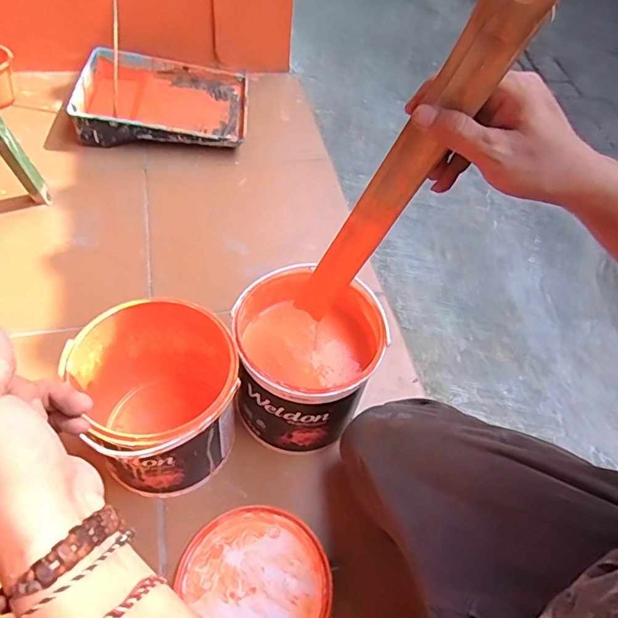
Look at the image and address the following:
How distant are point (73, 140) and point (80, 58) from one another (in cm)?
30.9

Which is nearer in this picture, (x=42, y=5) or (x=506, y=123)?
(x=506, y=123)

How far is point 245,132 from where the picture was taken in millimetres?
1104

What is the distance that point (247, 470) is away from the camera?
2.139 feet

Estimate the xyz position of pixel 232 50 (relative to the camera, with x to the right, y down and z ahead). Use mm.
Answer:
(-201, -677, 1286)

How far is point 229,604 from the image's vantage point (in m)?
0.552

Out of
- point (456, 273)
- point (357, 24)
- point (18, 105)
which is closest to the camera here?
point (456, 273)

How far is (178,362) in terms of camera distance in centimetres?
70.0

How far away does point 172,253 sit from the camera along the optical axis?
0.890 metres

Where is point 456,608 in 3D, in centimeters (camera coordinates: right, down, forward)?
(11.2, 22.9, 37.5)

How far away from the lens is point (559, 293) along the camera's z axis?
3.524 feet

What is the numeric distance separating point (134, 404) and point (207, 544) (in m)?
0.207

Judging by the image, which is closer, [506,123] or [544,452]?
[506,123]

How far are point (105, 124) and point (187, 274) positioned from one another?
40.3cm

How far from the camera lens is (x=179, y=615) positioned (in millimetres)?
213

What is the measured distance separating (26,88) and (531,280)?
48.97 inches

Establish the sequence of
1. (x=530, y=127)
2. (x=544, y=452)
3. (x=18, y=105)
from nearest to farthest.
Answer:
(x=530, y=127), (x=544, y=452), (x=18, y=105)

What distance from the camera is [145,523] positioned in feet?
1.956

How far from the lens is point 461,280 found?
0.969 meters

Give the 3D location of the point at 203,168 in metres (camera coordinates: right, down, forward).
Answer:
(-0.224, -0.300, 1.044)

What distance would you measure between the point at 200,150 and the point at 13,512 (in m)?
0.980

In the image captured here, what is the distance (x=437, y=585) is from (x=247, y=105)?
105.4 cm

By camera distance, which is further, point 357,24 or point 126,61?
point 357,24
